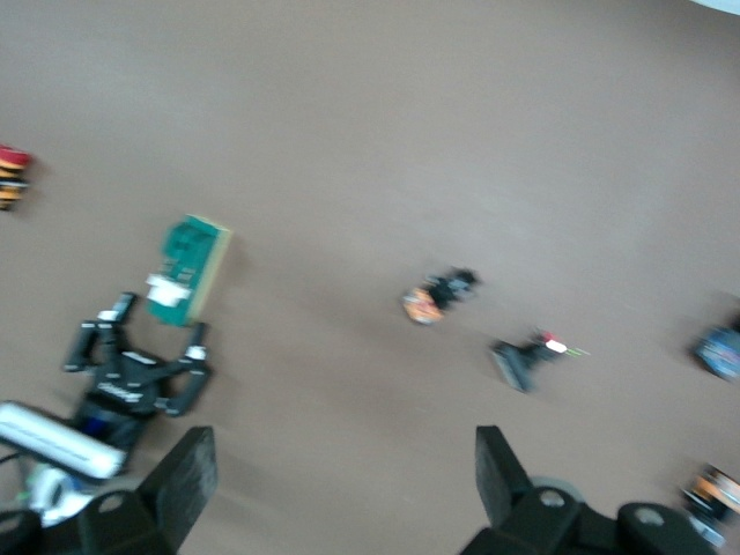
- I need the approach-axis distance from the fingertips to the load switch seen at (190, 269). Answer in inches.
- About 13in along the axis.
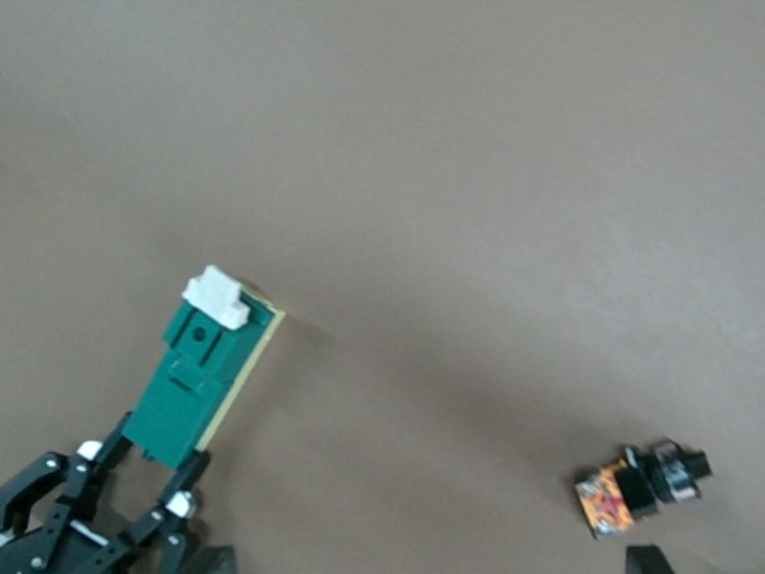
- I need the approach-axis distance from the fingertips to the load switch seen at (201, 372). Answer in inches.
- About 10in along the axis.
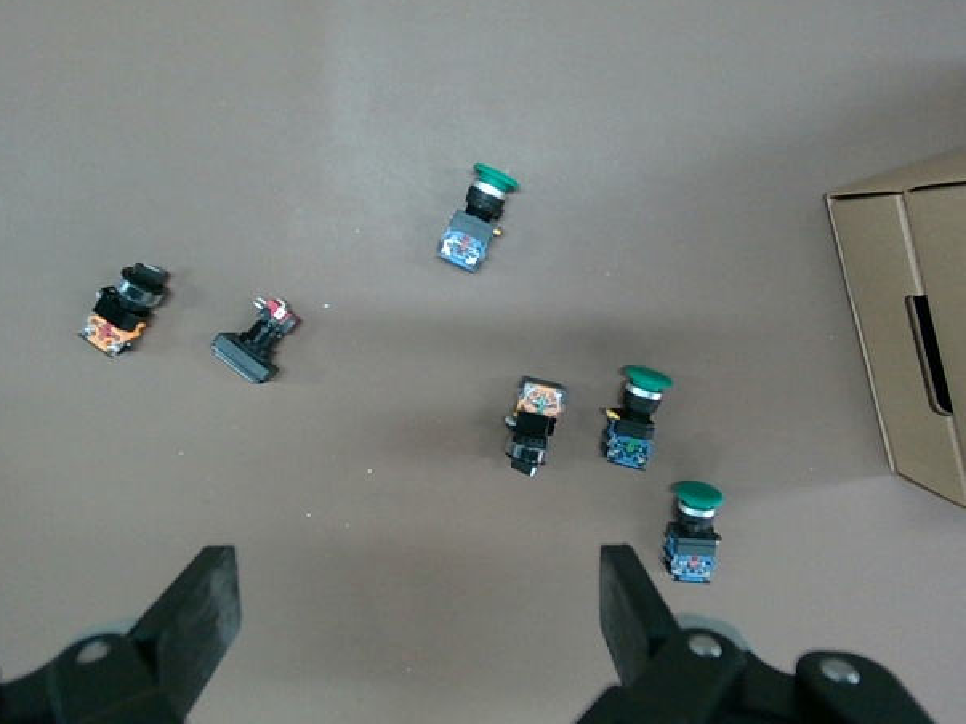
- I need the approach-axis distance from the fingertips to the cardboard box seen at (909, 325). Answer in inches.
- About 11in along the axis.
